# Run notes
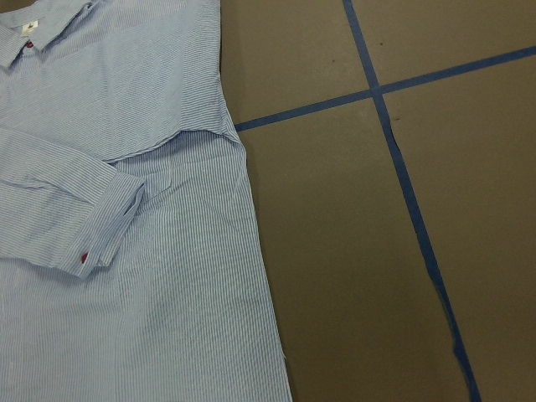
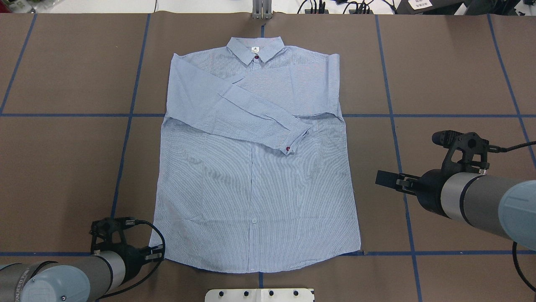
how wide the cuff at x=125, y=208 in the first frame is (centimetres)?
4.1
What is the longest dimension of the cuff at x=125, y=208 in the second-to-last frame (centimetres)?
11.4
